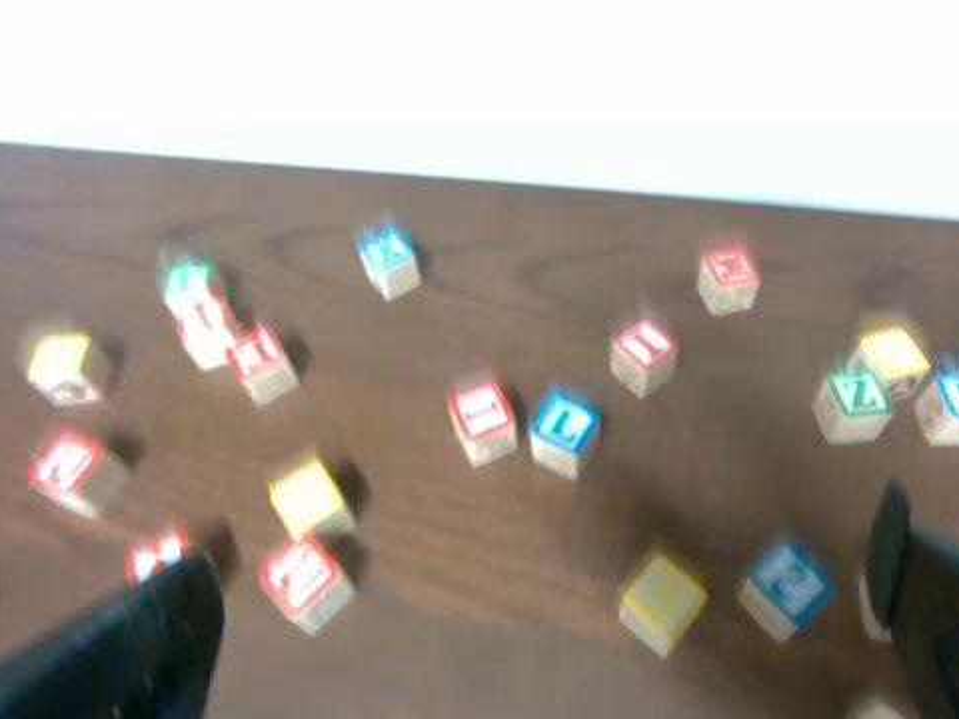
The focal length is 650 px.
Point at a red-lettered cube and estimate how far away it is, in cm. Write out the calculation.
Location: (306, 586)
Opposite edges: (275, 552), (336, 612)
Size in pixels = sqrt((336 - 275)**2 + (612 - 552)**2) = 86 px
True size ~ 4.4 cm
Distance from the camera = focal length * true size / size in pixels = 650 * 4.4 / 86 = 33.3 cm
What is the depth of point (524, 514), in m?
0.365
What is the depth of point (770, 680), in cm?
30.9
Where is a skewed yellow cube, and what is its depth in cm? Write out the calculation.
Location: (662, 600)
Opposite edges: (630, 578), (687, 624)
Size in pixels = sqrt((687 - 630)**2 + (624 - 578)**2) = 73 px
True size ~ 3.3 cm
Distance from the camera = focal length * true size / size in pixels = 650 * 3.3 / 73 = 29.4 cm
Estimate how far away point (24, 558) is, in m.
0.360
